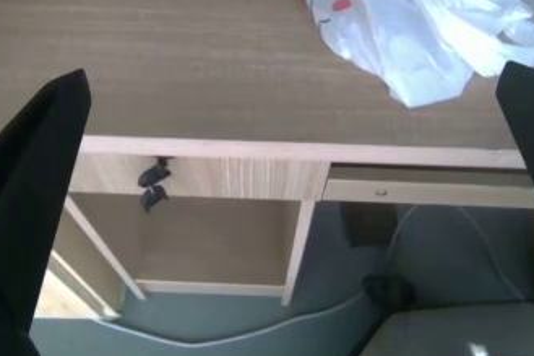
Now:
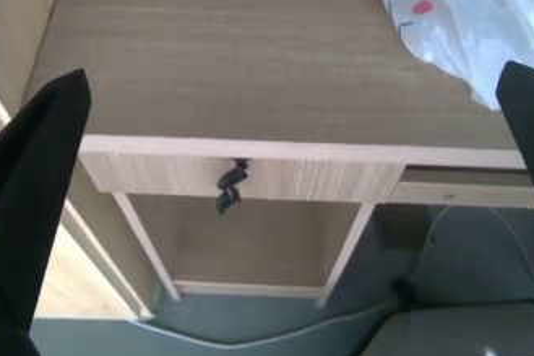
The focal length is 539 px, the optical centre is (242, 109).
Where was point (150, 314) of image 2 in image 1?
[114, 313]
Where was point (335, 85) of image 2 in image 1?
[253, 82]
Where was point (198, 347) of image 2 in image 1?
[162, 346]
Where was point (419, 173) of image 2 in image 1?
[344, 170]
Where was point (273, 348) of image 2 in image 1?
[237, 347]
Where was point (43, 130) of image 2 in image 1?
on the gripper
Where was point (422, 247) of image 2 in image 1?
[389, 246]
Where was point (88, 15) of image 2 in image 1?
[15, 14]
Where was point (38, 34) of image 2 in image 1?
out of view
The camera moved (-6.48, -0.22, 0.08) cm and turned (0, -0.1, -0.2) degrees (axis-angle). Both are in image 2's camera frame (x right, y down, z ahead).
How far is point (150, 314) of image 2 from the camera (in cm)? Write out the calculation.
In image 1: (114, 313)
Lens distortion: small
Corrected for the turn = (114, 313) rotated by (0, 0.1, 0.2) degrees = (114, 312)
Parallax in x = 114 − 150 = -36 px
Pixels from centre = 114 − 242 = -128 px
Depth = (focal length × move right − pixels from centre × move ahead) ÷ parallax = (539 × (-6.48) − (-128) × 0.08) ÷ (-36) = (-3492.72 − (-10.24)) ÷ (-36) = -3482.48 ÷ (-36) = 96.7 cm
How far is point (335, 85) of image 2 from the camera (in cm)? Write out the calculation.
In image 1: (253, 82)
Lens distortion: small
Corrected for the turn = (253, 82) rotated by (0, 0.1, 0.2) degrees = (254, 82)
Parallax in x = 254 − 335 = -81 px
Pixels from centre = 254 − 242 = 12 px
Depth = (focal length × move right − pixels from centre × move ahead) ÷ parallax = (539 × (-6.48) − 12 × 0.08) ÷ (-81) = (-3492.72 − 0.96) ÷ (-81) = -3493.68 ÷ (-81) = 43.1 cm
